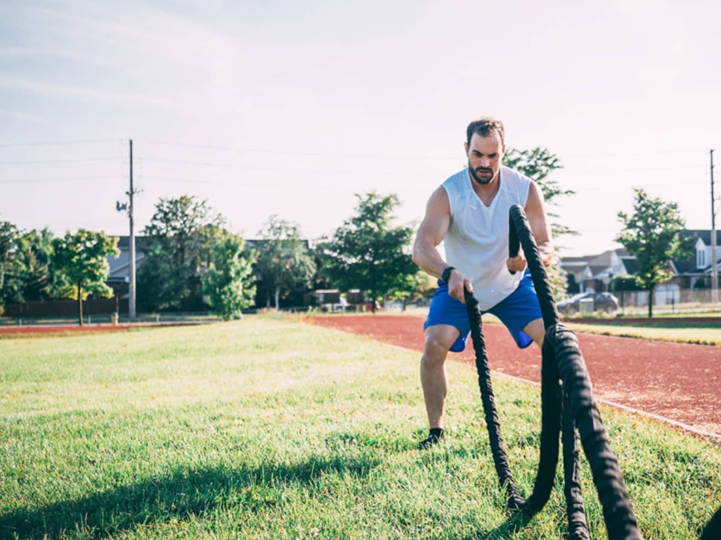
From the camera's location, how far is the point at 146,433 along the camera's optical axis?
16.2 ft

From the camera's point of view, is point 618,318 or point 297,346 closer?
point 297,346

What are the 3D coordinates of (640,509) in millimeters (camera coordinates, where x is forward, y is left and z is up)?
(2852, -1457, -1251)

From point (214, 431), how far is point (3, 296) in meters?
57.2

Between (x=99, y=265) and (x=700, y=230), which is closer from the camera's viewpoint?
(x=99, y=265)

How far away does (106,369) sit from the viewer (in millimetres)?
10434

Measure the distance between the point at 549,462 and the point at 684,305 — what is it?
43335mm

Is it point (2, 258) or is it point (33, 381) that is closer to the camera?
point (33, 381)

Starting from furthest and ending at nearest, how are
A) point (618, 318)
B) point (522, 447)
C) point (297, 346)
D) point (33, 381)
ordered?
point (618, 318) > point (297, 346) > point (33, 381) > point (522, 447)

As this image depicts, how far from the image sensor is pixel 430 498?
3.08 metres

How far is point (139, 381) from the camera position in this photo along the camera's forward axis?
8.73m

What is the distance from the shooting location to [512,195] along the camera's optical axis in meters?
4.00

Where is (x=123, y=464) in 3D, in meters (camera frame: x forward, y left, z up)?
(4.00, 1.71, -1.40)

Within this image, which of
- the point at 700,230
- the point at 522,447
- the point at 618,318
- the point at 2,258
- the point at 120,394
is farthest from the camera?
the point at 700,230

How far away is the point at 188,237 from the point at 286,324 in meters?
38.7

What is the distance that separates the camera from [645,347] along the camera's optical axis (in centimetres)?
1247

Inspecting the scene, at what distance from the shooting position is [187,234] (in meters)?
62.0

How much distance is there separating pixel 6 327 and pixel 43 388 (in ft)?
101

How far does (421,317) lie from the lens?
3566 cm

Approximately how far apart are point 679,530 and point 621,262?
232 ft

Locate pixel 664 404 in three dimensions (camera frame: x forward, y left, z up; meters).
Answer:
(5.89, -3.28, -1.45)

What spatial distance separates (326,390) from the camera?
265 inches

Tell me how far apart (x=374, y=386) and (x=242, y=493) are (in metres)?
3.74
